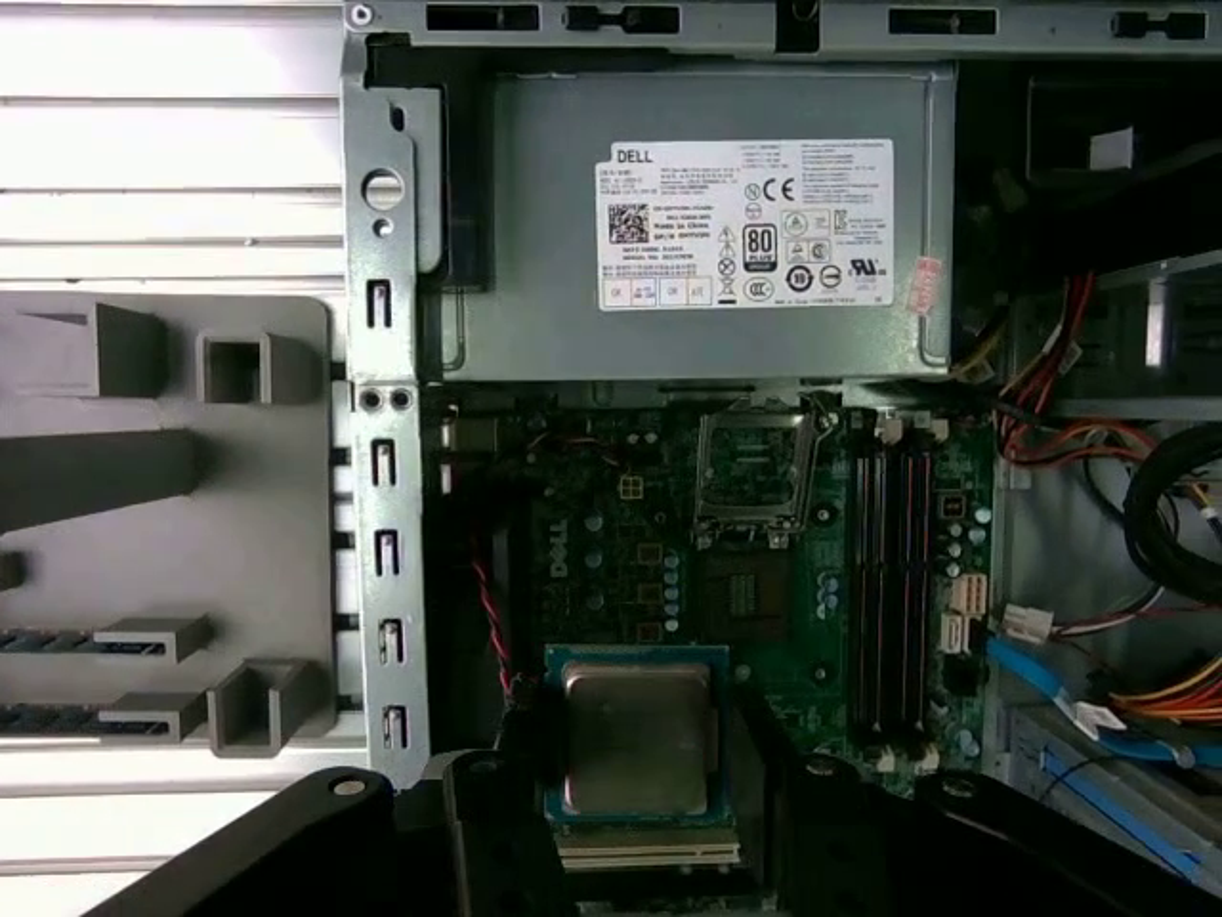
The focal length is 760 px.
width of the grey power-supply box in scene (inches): 3
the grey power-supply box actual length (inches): 5
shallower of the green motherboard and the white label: white label
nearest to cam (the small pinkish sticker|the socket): small pinkish sticker
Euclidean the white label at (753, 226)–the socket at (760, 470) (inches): 6
